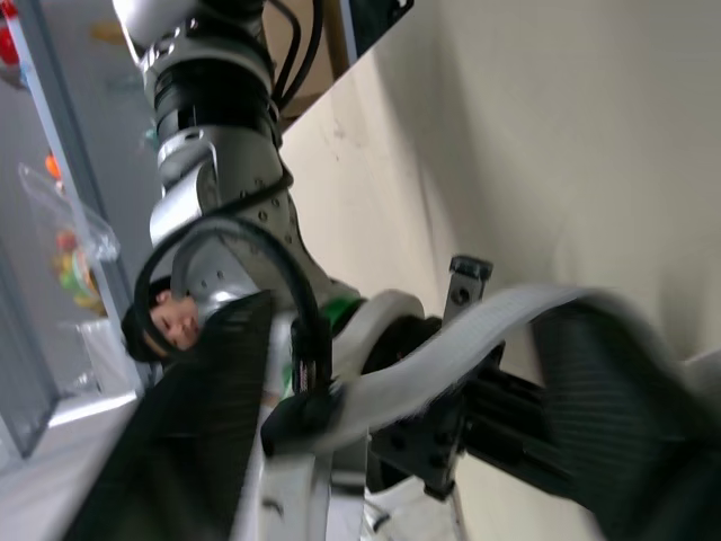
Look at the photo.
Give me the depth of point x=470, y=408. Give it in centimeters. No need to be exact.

It's about 14 centimeters away.

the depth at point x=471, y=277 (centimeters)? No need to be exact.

Roughly 15 centimeters.

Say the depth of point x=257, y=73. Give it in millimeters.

234 millimeters.

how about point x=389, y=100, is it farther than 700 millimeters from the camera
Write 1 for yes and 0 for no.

0

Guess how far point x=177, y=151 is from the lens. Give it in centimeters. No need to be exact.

Roughly 21 centimeters from the viewpoint.

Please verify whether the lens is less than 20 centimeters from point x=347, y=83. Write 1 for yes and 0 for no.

0

